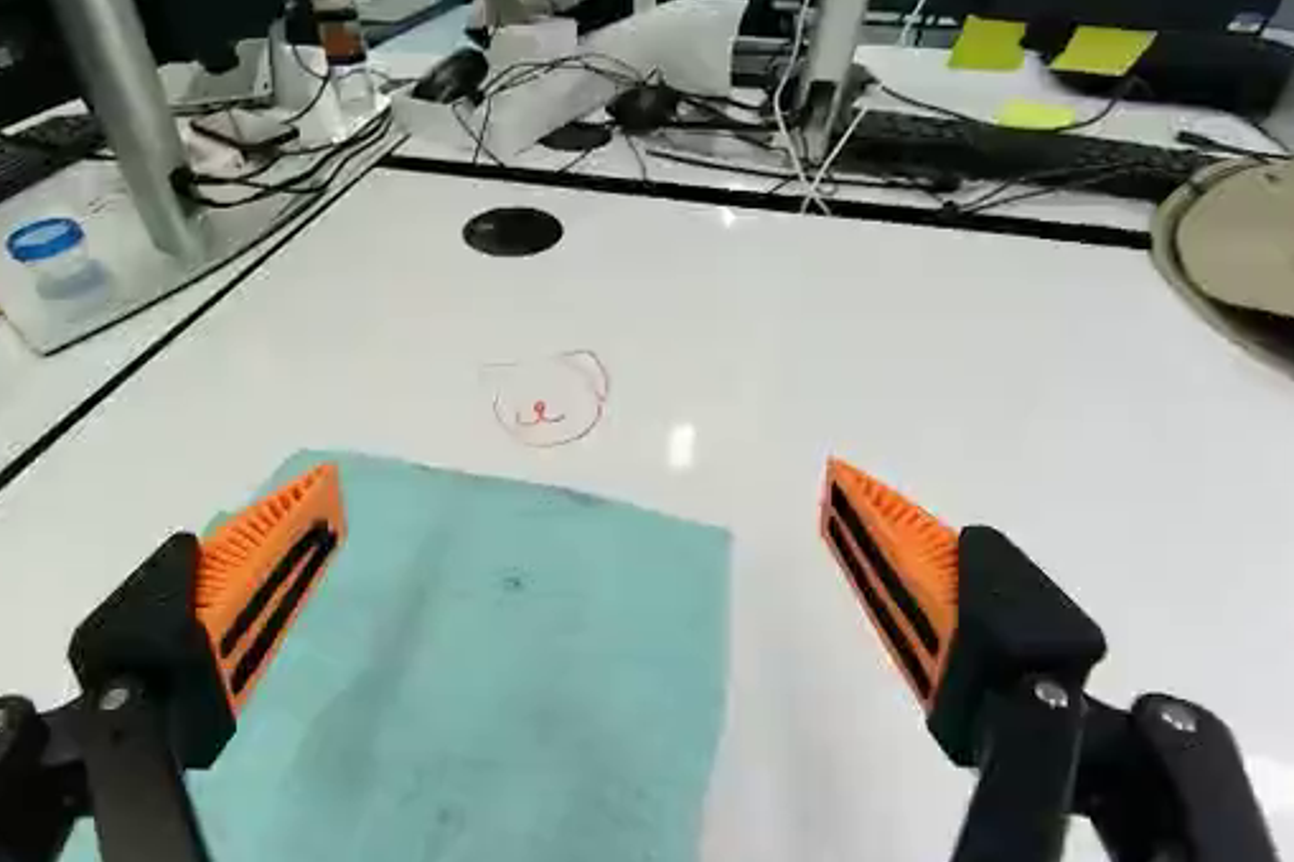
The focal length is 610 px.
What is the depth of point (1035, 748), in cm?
9.4
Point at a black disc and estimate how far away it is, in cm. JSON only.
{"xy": [504, 232], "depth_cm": 52.9}
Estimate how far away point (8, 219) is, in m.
0.646
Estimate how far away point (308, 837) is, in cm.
19.9
